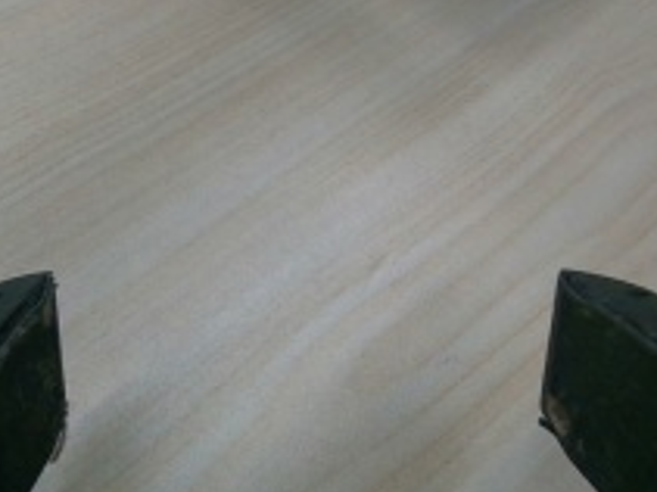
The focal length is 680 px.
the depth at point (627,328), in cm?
7.9 centimetres.
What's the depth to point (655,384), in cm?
7.7 centimetres.
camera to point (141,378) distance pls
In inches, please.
4.6 inches.
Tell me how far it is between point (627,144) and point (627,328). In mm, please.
100 millimetres.
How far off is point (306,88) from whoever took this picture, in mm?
161 millimetres.
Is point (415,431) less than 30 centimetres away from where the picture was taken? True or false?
True.
